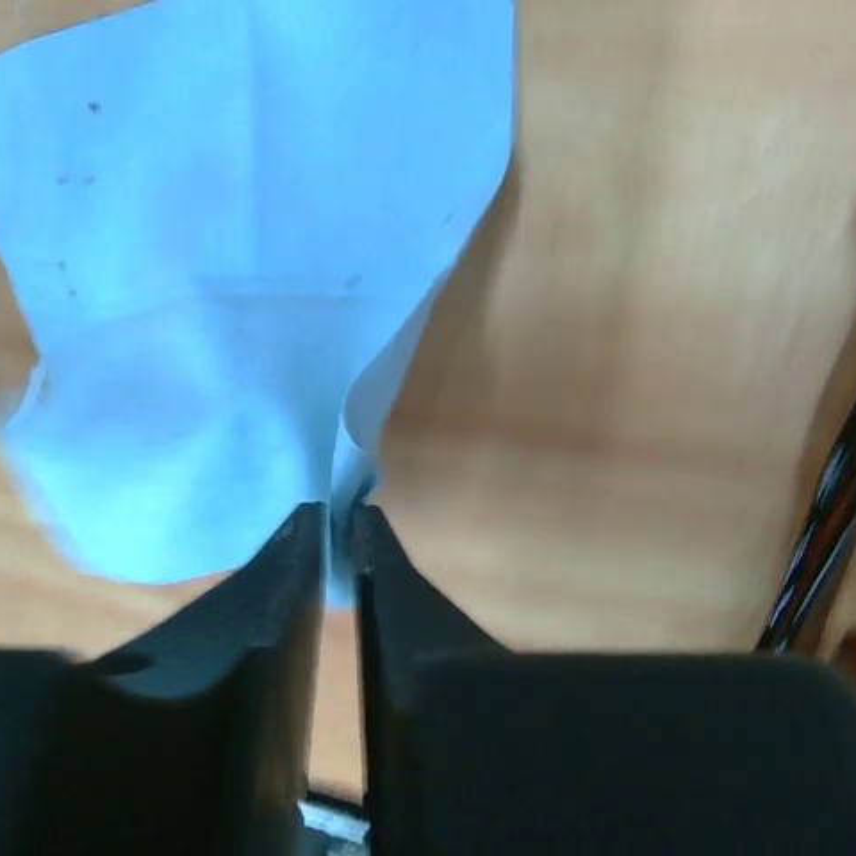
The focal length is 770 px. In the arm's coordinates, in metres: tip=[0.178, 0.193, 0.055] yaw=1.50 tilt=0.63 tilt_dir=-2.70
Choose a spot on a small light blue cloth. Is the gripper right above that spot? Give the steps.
Small light blue cloth: at (236, 152)
Where the gripper would land: (402, 453)
Gap right in the image ~ -0.037 m
Gap up in the image ~ 0.070 m
Image right, in the arm's axes = (cos(yaw), sin(yaw)) = (cos(1.50), sin(1.50)) = (0.071, 0.997)
Image up, in the arm's axes = (-sin(yaw), cos(yaw)) = (-0.997, 0.071)
Move = gap right * image right + gap up * image up = -0.037 * (0.071, 0.997) + 0.070 * (-0.997, 0.071) = (-0.072, -0.032) m
Target = tip + move = (0.178, 0.193) + (-0.072, -0.032) = (0.106, 0.161) m
Distance to move = sqrt((-0.072)**2 + (-0.032)**2) = 0.079 m
Lined up (within 0.02 m)? 0.079 >= 0.02, so no
